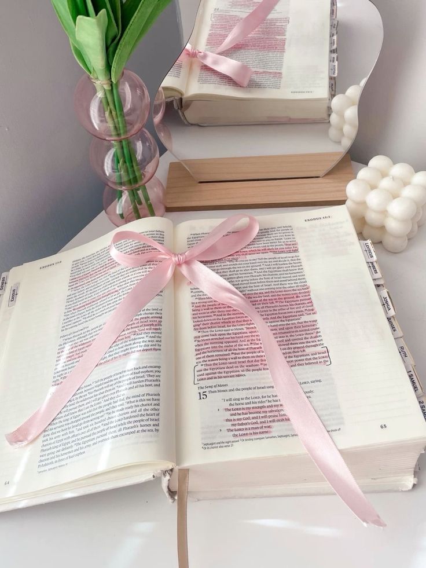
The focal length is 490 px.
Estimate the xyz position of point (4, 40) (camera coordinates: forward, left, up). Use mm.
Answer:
(589, 249, 291)

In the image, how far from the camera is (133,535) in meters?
0.45

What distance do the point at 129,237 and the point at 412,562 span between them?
0.43m

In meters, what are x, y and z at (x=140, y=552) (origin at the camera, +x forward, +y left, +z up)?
(0.44, 0.06, -0.24)

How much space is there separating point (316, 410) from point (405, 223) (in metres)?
0.29

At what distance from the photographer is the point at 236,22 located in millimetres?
673

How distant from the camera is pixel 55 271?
24.4 inches

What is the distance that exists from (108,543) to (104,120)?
454 mm

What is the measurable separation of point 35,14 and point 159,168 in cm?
28

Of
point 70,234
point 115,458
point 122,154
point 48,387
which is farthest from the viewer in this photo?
point 70,234

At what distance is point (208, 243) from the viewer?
58 centimetres

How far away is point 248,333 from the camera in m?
0.52

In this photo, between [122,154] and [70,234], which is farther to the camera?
[70,234]

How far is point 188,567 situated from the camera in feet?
1.36

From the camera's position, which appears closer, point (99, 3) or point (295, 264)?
point (99, 3)

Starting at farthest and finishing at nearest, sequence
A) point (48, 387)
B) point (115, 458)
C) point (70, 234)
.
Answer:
point (70, 234) > point (48, 387) > point (115, 458)

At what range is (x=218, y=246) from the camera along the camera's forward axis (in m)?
0.60

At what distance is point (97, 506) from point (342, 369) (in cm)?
27

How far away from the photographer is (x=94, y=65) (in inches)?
20.4

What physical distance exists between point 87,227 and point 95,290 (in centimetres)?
20

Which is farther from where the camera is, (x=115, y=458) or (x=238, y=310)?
(x=238, y=310)

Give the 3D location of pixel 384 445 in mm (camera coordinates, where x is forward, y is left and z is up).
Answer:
(425, -148, -140)

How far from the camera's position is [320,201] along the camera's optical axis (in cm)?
73
